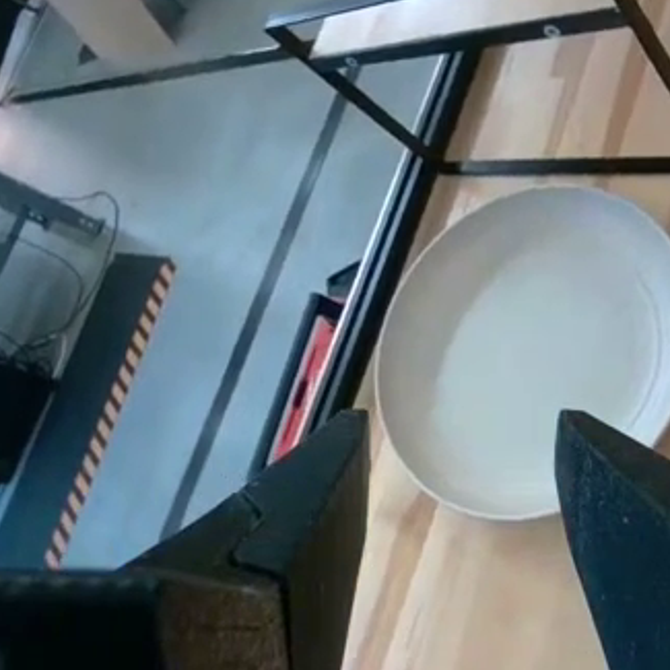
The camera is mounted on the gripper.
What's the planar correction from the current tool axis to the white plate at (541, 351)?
Right 0.067m, then down 0.096m.

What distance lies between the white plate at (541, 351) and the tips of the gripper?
0.299m.

